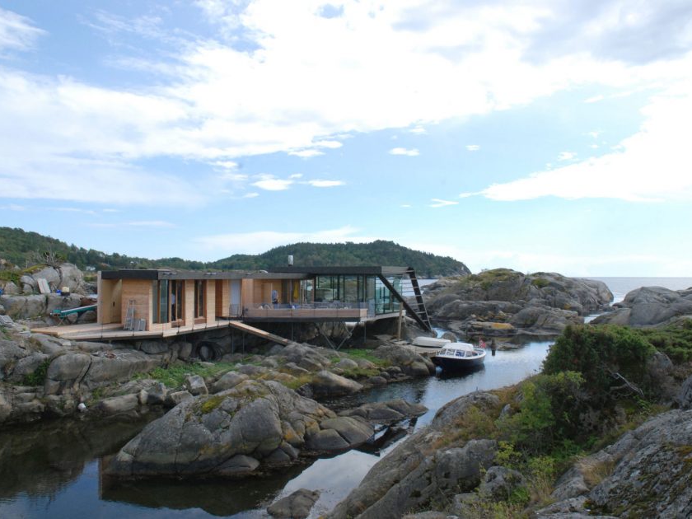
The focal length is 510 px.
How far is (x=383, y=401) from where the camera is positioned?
27.5 meters

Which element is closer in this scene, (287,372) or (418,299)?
(287,372)

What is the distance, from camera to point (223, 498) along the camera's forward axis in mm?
16072

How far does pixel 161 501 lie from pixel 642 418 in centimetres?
1385

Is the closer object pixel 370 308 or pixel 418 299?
pixel 370 308

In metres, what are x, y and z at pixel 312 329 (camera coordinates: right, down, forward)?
(-2.79, 5.84, 42.32)

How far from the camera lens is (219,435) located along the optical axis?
18.1 m

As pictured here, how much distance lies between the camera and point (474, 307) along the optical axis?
7468cm

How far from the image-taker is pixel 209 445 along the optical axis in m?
17.8

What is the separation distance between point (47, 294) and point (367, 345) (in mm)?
24409

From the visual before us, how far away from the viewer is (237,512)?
15.3 meters

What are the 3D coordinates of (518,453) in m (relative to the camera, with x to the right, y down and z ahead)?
(3.26, 3.67, 9.56)

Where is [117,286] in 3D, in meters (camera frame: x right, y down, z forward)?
(-15.16, 1.79, 33.61)

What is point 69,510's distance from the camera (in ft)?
50.9

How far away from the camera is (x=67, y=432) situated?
22021 mm

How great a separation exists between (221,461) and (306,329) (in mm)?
24197

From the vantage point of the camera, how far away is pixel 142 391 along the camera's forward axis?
25233mm

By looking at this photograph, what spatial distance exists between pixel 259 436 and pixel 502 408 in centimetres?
955

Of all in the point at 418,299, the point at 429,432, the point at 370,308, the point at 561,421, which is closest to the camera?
the point at 561,421

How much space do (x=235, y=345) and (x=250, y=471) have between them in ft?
64.8

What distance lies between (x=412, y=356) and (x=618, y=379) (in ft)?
82.6

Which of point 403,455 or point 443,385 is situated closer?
point 403,455

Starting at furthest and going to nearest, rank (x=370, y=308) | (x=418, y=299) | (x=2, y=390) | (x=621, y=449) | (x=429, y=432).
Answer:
(x=418, y=299), (x=370, y=308), (x=2, y=390), (x=429, y=432), (x=621, y=449)
